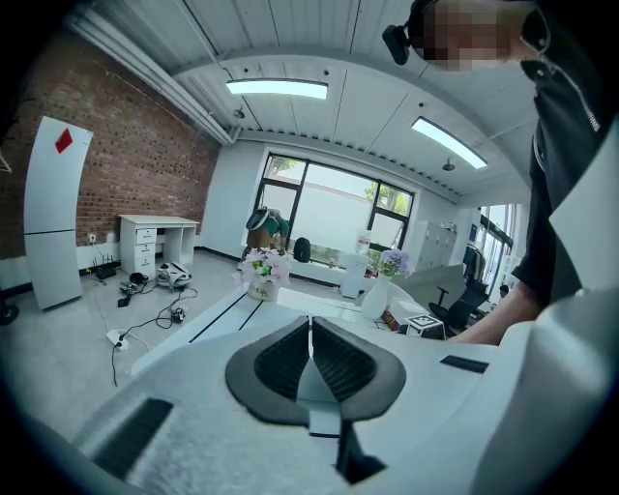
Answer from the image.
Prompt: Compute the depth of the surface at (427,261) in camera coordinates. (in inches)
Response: 97.4

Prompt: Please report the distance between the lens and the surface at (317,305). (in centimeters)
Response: 60.8

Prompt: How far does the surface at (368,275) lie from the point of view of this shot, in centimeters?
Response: 285.8

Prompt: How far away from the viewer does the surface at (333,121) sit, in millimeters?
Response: 1947

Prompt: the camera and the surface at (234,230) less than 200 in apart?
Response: yes

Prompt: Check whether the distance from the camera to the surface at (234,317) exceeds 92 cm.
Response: no

